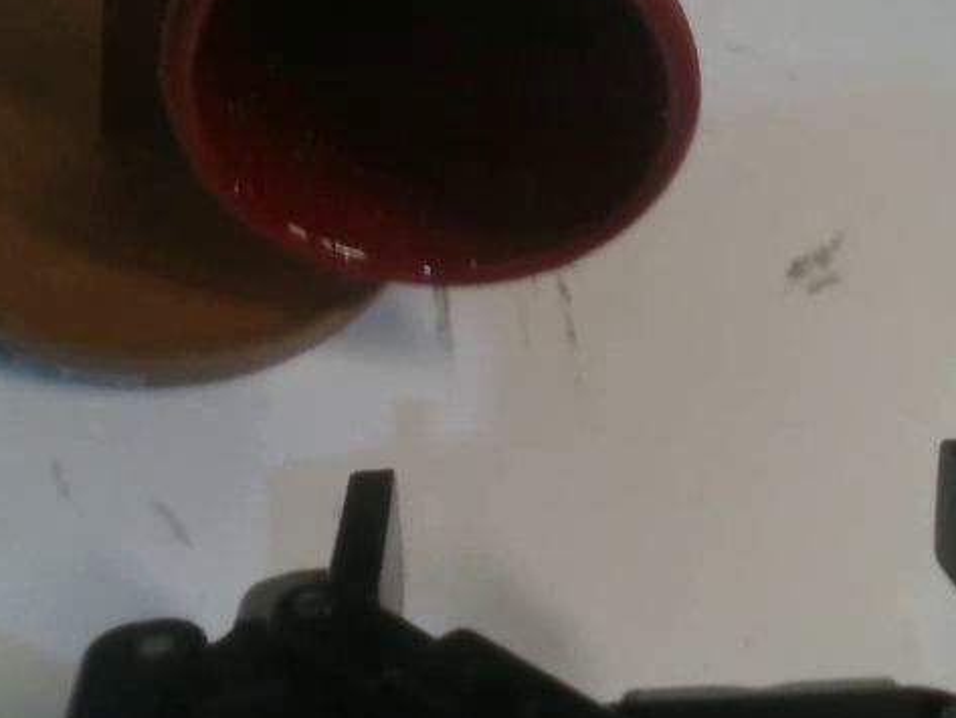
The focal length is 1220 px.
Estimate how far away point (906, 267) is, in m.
0.352
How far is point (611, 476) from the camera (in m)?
0.292
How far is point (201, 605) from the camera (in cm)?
25.3
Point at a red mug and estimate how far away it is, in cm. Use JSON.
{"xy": [433, 73], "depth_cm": 28.7}
